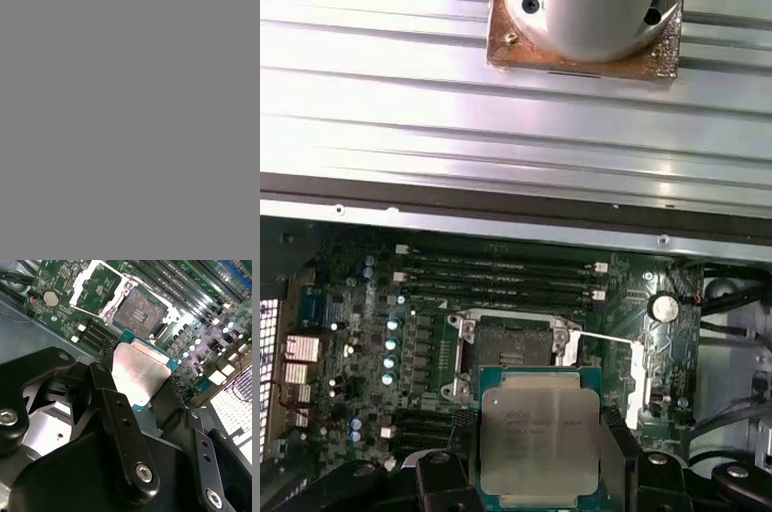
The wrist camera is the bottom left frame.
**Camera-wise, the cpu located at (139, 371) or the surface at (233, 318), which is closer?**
The cpu located at (139, 371)

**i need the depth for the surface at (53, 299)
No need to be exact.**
28 cm

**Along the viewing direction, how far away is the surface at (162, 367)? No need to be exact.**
14 cm

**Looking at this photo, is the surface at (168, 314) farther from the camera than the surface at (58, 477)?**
Yes

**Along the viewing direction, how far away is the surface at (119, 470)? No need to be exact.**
6 cm

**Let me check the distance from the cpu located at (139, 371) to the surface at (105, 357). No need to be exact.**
3 cm

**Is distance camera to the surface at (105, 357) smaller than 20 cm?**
Yes

